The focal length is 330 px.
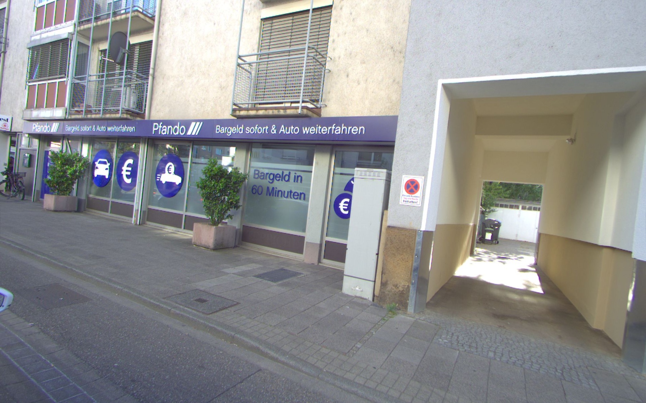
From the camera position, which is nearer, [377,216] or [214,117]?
[377,216]

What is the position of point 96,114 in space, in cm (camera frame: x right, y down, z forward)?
(-679, -275, 988)

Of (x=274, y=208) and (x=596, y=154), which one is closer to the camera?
(x=596, y=154)

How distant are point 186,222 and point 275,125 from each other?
3.86 meters

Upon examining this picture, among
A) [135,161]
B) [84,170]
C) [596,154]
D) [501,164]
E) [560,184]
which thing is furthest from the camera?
[501,164]

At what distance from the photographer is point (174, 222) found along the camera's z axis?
29.8 feet

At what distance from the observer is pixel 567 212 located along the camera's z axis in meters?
7.74

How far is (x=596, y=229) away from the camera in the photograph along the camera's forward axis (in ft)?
17.2

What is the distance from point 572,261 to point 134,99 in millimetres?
11788

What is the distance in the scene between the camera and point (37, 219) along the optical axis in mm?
8845

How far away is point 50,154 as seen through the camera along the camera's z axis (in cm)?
1048

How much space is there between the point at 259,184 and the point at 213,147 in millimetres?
3091

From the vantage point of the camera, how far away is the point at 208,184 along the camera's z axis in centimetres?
704

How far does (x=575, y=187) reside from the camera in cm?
711

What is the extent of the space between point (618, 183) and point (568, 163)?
400cm

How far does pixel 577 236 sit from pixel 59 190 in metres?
14.2

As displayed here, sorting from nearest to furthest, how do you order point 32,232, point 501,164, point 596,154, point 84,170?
point 596,154 → point 32,232 → point 84,170 → point 501,164

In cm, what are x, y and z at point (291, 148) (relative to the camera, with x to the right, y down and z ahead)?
(-81, -148, 828)

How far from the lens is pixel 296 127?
6.67 m

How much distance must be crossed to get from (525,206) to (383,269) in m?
25.8

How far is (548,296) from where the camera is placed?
6.80 m

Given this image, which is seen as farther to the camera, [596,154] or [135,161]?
[135,161]

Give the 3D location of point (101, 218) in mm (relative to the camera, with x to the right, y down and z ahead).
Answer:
(-7089, 232, 10571)
